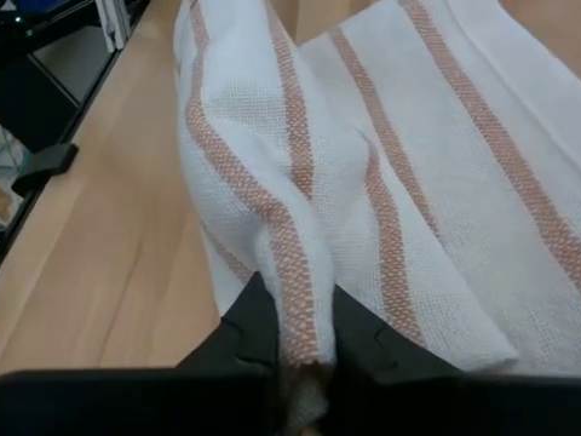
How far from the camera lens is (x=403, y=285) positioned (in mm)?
118

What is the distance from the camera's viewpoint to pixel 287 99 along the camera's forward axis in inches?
5.69

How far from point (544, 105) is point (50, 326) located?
22.7cm

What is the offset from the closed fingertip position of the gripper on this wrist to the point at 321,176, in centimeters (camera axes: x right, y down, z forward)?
(0.8, -3.3, 2.2)

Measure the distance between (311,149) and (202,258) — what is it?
68mm

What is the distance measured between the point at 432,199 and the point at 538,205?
0.030 meters

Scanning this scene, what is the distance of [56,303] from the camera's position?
187 mm

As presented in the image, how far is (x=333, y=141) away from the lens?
0.141 metres

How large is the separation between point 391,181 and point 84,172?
0.208 metres

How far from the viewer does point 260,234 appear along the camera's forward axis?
0.351ft

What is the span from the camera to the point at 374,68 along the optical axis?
7.45 inches

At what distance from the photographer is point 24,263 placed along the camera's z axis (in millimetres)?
219

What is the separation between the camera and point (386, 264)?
0.401 feet

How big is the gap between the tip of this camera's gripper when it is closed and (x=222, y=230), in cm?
2.9

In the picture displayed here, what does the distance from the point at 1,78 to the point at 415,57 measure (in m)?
2.444

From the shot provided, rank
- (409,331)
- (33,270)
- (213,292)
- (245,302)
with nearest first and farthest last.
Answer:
(245,302) → (409,331) → (213,292) → (33,270)

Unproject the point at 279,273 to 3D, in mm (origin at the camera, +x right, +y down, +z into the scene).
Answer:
(-3, 13, 94)

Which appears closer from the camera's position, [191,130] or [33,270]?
[191,130]

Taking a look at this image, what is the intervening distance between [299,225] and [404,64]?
0.118 meters

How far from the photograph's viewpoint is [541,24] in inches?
6.75

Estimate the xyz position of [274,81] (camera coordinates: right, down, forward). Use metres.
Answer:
(-0.006, -0.051, 0.148)

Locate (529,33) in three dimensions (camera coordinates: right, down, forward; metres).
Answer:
(0.099, -0.077, 0.171)

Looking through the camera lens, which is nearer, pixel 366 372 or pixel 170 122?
pixel 366 372

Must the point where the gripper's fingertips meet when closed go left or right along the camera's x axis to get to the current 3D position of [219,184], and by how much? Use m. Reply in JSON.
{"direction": "left", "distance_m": 0.023}

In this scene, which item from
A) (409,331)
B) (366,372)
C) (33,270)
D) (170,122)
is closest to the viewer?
(366,372)

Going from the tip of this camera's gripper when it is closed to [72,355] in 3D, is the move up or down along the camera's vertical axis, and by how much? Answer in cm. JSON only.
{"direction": "down", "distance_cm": 4.1}

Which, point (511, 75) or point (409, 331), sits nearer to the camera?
point (409, 331)
